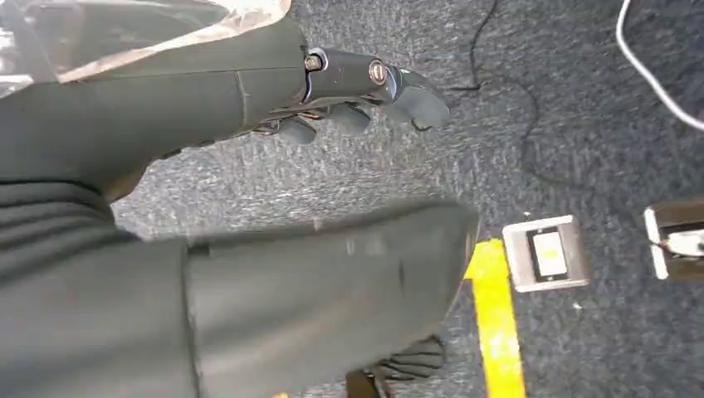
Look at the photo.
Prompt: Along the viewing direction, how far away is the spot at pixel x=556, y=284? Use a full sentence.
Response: From the lens, the spot at pixel x=556, y=284 is about 57.3 centimeters away.

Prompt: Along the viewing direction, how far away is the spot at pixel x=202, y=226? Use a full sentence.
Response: The spot at pixel x=202, y=226 has a depth from the camera of 81.1 centimeters.

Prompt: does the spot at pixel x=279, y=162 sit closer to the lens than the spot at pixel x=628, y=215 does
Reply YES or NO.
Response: NO.

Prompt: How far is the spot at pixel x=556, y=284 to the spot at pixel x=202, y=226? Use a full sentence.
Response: A straight line from the spot at pixel x=556, y=284 to the spot at pixel x=202, y=226 would be 72.3 centimeters long.

